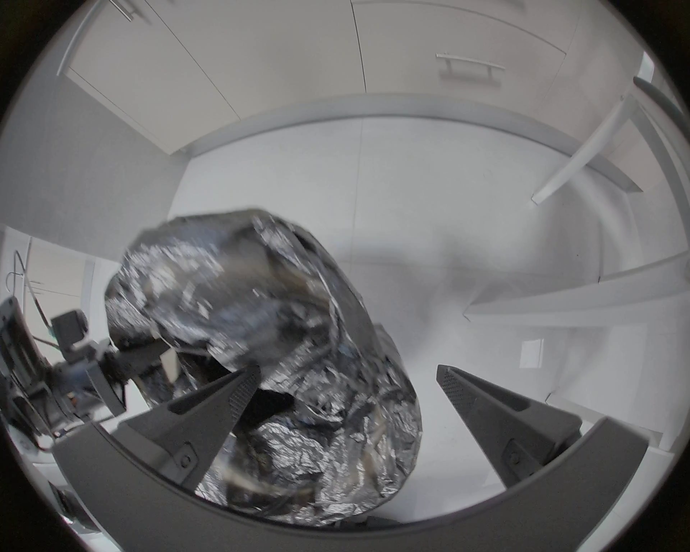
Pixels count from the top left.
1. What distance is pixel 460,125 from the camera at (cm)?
Close to 38.6 cm.
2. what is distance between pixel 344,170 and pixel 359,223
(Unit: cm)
Around 15.5 cm, point to point.
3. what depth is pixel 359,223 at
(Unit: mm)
About 395 mm.
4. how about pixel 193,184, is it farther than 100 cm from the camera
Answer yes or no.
no
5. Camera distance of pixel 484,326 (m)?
Pixel 484,326 sits about 0.309 m away.
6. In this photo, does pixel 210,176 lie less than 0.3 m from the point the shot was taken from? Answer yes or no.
no
